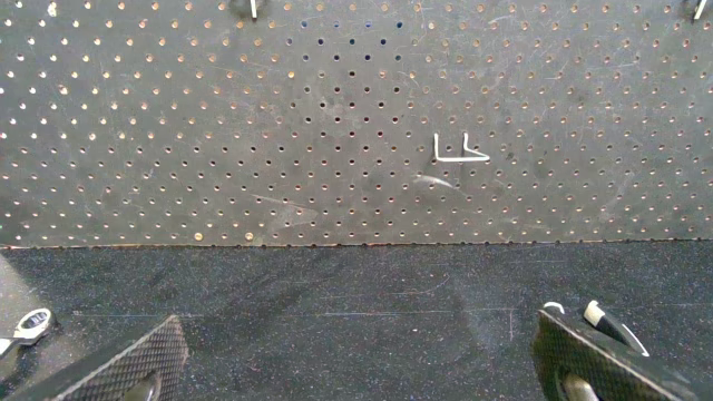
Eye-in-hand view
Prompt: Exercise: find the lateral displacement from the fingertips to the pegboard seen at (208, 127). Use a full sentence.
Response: The left/right displacement of the pegboard seen at (208, 127) relative to the tool tip is 5.6 in left.

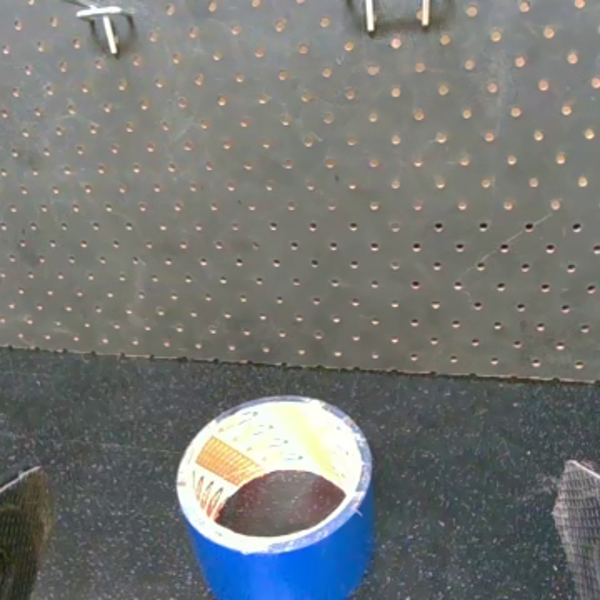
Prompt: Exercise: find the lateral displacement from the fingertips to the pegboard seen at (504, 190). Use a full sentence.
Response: The left/right displacement of the pegboard seen at (504, 190) relative to the tool tip is 4.4 in right.

